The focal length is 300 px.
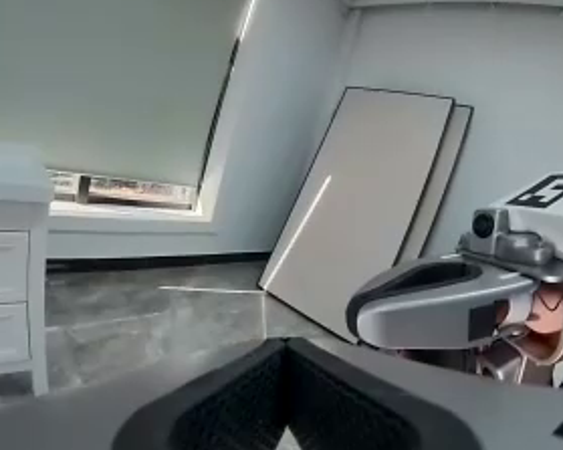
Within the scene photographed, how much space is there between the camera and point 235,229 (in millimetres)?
2752

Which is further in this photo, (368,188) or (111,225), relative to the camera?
(368,188)

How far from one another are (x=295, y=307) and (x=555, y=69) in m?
2.730

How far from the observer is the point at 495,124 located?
1.975m

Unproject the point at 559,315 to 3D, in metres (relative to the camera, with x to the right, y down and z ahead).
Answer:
(0.160, 0.057, 0.138)

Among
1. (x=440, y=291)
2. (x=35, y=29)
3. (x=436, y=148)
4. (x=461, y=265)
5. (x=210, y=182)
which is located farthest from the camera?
(x=210, y=182)

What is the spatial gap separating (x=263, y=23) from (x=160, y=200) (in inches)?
67.96

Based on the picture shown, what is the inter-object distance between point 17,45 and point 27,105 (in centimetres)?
37.7

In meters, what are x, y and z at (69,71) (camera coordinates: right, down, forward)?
(-1.362, -0.948, 1.565)

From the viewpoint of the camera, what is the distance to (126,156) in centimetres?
204.5

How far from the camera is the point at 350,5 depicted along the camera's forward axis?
2690 millimetres

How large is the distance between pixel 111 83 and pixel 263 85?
120.9cm

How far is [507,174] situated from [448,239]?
0.658 meters

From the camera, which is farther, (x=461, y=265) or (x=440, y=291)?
(x=461, y=265)

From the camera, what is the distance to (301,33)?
2.468 m

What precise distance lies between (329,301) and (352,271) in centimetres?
26.9

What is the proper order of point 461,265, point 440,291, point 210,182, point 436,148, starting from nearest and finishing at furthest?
point 440,291, point 461,265, point 436,148, point 210,182

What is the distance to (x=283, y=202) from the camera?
10.101 ft

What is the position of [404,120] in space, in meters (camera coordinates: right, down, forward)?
(0.952, -0.799, 2.155)

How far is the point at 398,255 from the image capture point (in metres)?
1.979

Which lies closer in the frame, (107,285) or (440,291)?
(440,291)

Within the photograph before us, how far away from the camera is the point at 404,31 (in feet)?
8.020

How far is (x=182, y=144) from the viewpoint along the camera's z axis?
7.633ft
